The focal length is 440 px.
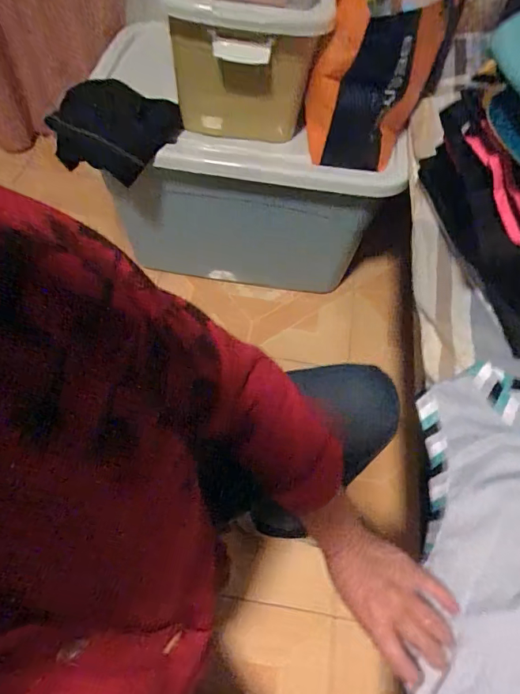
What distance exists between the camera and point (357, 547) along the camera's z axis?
17.62 inches

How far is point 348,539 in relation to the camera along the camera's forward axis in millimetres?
453

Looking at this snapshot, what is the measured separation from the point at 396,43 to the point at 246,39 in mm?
216

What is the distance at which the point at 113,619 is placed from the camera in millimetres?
306

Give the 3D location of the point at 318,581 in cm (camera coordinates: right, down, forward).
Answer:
(10.5, 41.8, 79.0)

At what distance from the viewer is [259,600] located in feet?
2.57

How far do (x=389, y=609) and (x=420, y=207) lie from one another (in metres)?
0.54

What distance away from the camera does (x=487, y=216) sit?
555mm

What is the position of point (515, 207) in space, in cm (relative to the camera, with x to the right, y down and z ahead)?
(27.4, -14.9, 47.4)

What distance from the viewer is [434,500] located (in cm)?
48.3

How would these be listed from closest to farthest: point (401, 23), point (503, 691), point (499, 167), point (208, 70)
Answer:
point (503, 691) < point (499, 167) < point (401, 23) < point (208, 70)

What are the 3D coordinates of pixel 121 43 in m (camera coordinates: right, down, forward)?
(-0.337, -0.737, 1.076)

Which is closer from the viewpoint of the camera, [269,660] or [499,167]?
[499,167]

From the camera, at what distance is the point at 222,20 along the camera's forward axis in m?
0.63

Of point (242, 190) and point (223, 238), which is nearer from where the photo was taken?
point (242, 190)

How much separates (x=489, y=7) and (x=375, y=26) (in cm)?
44.3

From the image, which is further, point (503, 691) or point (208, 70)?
point (208, 70)

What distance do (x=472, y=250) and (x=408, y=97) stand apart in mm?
453

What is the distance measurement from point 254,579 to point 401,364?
58.3 cm

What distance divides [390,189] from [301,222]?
0.22 meters

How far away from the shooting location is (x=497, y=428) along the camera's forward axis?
495 mm

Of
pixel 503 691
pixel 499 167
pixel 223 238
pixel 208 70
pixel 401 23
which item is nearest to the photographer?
pixel 503 691

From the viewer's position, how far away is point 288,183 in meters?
0.77
